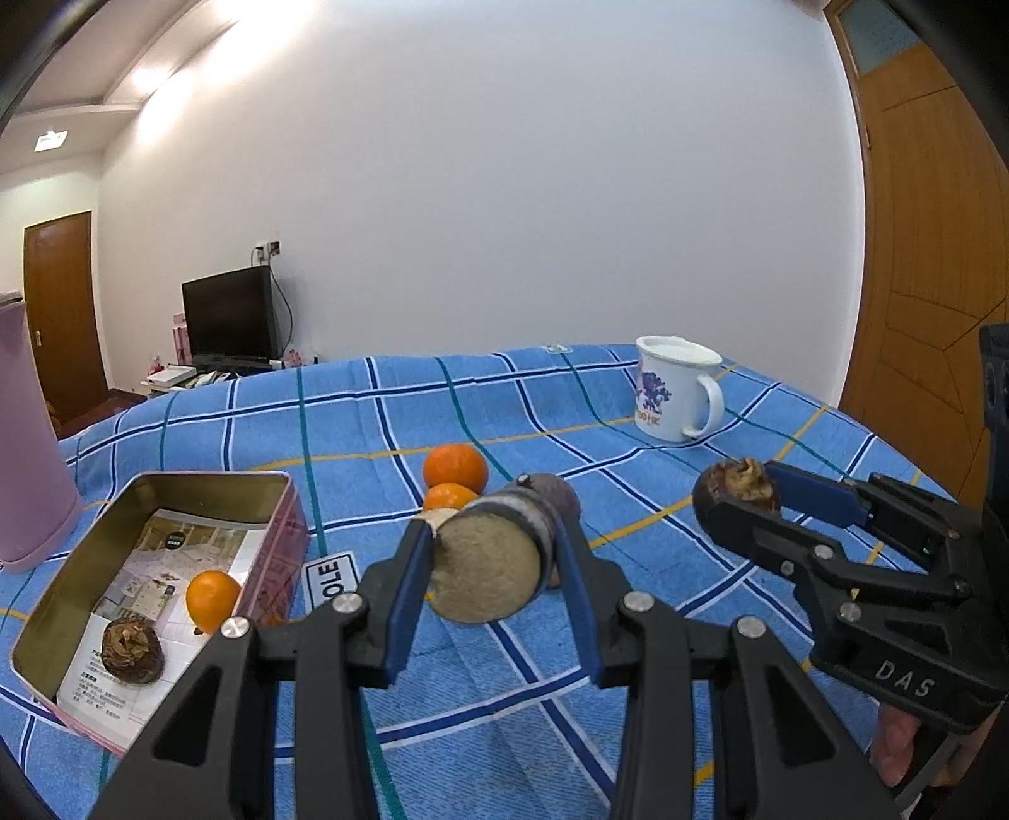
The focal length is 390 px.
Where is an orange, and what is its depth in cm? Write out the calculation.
Position in the image: (449, 462)
Endpoints: (424, 462), (487, 470)
Apparent size = sqrt((487 - 424)^2 + (470 - 462)^2) = 64 px
True size ≈ 4.5 cm
Distance from the camera = focal length * true size / apparent size = 390 * 4.5 / 64 = 27.4 cm
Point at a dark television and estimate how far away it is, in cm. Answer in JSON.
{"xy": [229, 308], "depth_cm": 147.5}
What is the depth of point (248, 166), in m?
1.286
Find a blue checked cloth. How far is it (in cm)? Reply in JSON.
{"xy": [492, 724], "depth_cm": 13.0}
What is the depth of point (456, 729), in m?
0.126
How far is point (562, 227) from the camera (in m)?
1.157
